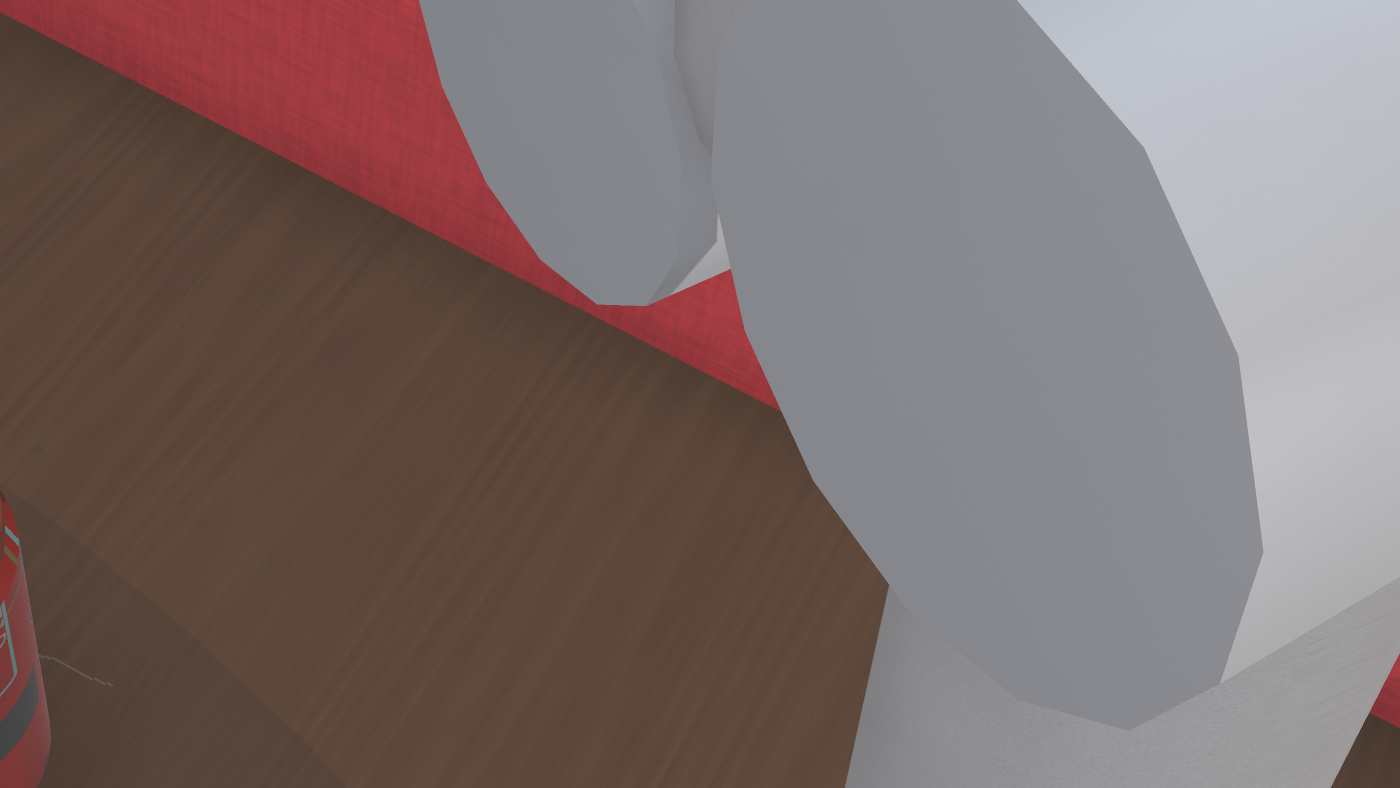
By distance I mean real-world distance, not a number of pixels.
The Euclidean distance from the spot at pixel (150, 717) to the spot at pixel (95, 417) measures 118 mm.
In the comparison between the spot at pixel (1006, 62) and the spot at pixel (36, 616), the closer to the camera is the spot at pixel (1006, 62).
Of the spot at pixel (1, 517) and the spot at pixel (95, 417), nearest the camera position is the spot at pixel (1, 517).
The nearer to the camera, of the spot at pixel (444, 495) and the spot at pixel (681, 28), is the spot at pixel (681, 28).
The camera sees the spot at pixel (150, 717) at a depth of 758 mm.
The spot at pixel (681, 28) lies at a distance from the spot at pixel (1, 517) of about 306 mm.
